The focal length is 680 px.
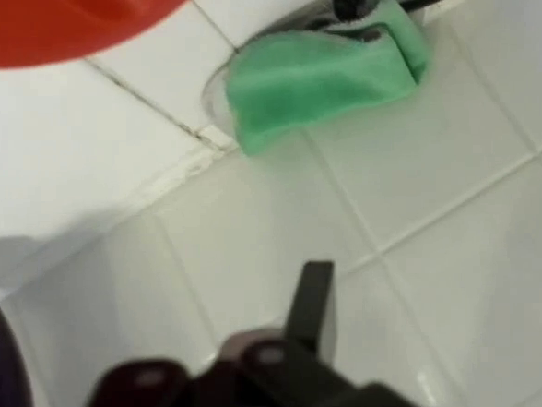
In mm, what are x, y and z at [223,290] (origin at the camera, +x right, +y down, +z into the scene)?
(-27, 52, 416)

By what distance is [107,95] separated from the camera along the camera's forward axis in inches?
13.86

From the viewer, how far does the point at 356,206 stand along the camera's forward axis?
397mm

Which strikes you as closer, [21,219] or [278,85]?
[278,85]

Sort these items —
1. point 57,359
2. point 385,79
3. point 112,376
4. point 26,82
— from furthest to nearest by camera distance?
1. point 57,359
2. point 385,79
3. point 26,82
4. point 112,376

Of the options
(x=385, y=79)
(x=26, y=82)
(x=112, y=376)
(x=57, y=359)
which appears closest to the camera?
(x=112, y=376)

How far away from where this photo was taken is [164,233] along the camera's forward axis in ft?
1.438

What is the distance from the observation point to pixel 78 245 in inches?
18.05

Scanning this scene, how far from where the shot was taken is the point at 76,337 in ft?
1.459

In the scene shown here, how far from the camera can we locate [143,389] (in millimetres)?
109

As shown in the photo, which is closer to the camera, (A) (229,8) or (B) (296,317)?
(B) (296,317)

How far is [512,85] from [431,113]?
50mm

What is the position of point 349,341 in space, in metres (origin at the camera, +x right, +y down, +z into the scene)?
(0.045, 0.078, 0.381)

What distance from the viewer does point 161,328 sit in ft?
1.394

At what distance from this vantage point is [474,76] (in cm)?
38.8

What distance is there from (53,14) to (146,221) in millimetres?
231

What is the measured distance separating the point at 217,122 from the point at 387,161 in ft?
0.336

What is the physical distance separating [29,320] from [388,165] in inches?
9.81

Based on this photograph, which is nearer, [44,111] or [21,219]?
[44,111]

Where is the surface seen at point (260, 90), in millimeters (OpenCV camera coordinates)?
(-5, -60, 365)

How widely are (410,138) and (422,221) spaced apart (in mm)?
51

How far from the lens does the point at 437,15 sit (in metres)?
0.404

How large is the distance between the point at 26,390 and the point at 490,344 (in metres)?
0.251
